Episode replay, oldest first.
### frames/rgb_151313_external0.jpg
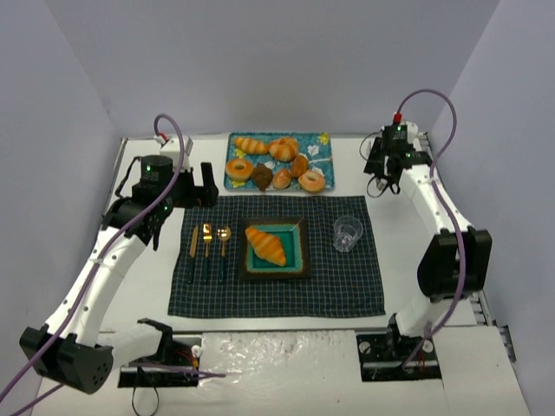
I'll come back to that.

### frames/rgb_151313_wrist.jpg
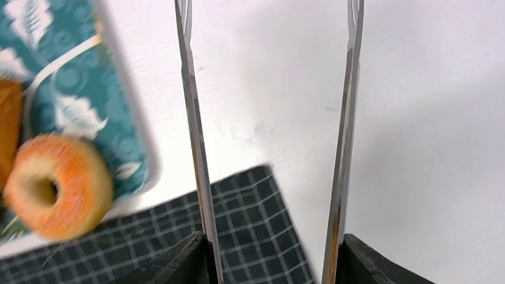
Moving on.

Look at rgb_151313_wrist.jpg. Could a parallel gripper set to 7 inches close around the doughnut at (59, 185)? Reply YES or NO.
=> YES
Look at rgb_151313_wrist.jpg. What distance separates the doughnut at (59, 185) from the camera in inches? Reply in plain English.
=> The picture puts the doughnut at (59, 185) at a depth of 11.1 inches.
